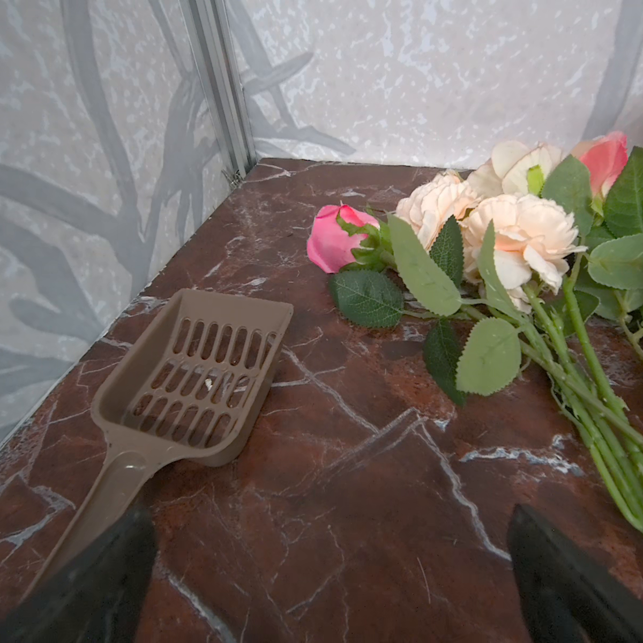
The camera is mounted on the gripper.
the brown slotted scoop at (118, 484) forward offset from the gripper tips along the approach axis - 2.3 inches.
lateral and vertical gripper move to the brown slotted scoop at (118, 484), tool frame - 3.8 inches left, then 2.0 inches down.
